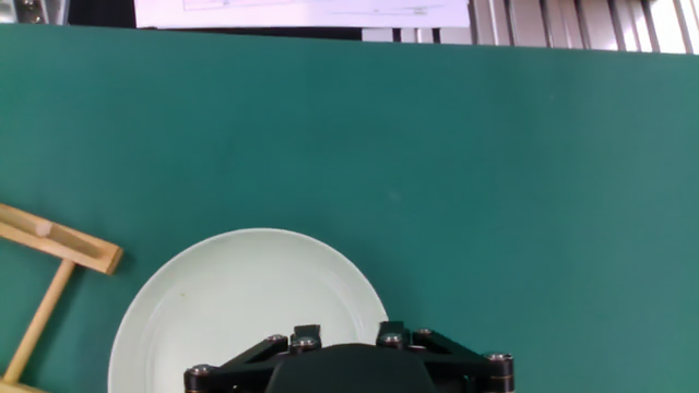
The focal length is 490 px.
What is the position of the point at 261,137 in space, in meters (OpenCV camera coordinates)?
(-0.079, -0.057, 0.424)

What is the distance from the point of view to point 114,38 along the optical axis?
42.8cm

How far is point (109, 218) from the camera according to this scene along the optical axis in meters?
0.389

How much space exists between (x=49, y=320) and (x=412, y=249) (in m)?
0.283

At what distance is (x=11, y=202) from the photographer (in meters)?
0.383

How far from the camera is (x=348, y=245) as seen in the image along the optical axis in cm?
41.1

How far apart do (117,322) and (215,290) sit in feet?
0.250

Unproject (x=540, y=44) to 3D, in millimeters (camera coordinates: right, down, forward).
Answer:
(186, -159, 494)

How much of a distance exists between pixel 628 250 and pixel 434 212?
18.0 cm

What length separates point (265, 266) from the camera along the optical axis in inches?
14.98

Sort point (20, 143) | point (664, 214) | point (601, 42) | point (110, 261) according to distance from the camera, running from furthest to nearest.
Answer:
point (601, 42)
point (664, 214)
point (20, 143)
point (110, 261)

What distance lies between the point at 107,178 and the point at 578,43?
46.0 cm

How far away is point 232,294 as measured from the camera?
1.228ft

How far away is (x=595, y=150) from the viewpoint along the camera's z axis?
46.7cm

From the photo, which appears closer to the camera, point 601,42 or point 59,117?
point 59,117

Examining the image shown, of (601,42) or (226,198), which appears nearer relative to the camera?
(226,198)

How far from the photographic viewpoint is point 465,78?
467 millimetres

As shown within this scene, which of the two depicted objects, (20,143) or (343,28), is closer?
(20,143)

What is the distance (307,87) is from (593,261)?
297mm

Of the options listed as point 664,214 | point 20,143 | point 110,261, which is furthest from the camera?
point 664,214

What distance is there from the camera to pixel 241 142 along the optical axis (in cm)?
42.1

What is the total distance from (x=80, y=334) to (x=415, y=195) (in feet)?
0.930

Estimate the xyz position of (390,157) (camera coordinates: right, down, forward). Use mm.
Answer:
(33, -41, 436)
